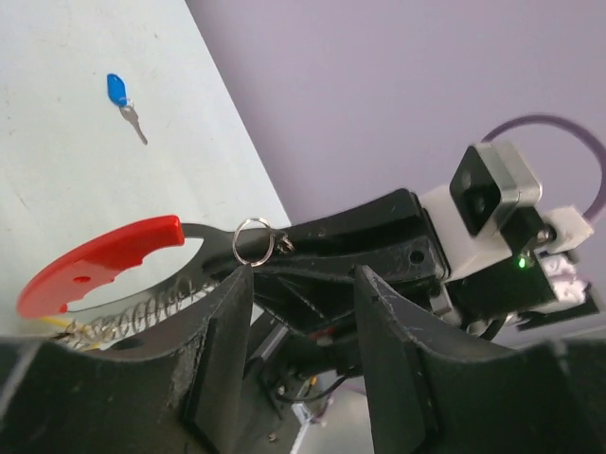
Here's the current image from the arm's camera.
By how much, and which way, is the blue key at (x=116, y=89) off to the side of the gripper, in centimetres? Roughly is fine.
Should be 23 centimetres to the left.

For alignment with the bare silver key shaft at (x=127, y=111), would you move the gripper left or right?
Looks like left.

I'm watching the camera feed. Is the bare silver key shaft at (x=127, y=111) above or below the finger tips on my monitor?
The bare silver key shaft at (x=127, y=111) appears above the finger tips in the photo.

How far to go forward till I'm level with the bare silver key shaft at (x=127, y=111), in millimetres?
324 millimetres ahead.

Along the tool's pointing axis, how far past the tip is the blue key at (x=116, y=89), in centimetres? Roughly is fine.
About 34 centimetres along the axis.

